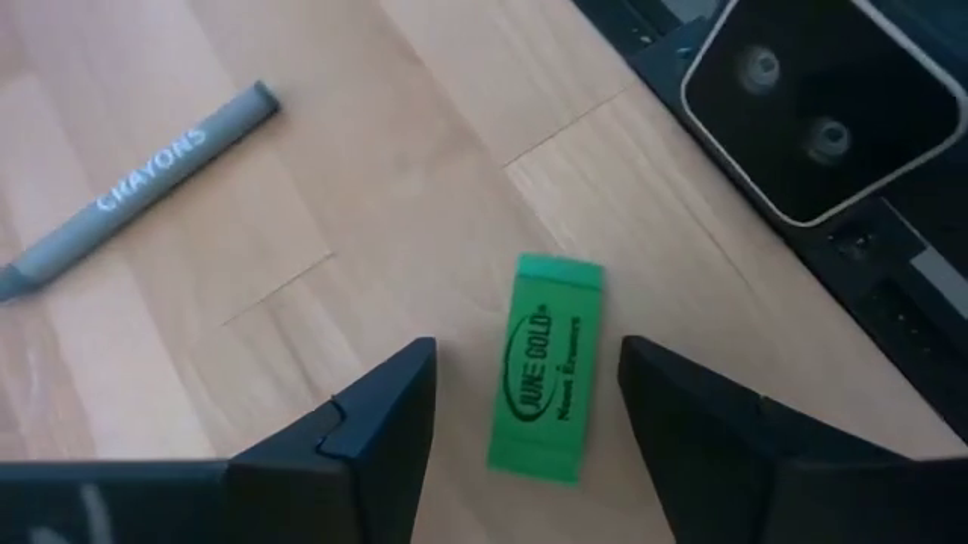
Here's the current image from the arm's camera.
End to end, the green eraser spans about 4.6 cm.
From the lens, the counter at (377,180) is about 11.7 cm away.
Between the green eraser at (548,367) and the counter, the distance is 5.9 cm.
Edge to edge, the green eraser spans 1.9 cm.
